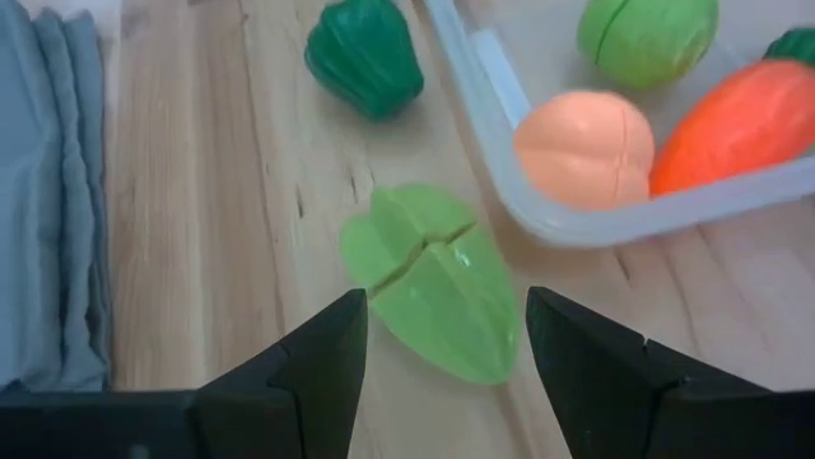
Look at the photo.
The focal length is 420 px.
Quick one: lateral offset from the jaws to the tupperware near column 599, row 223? Right by 3.7 centimeters.
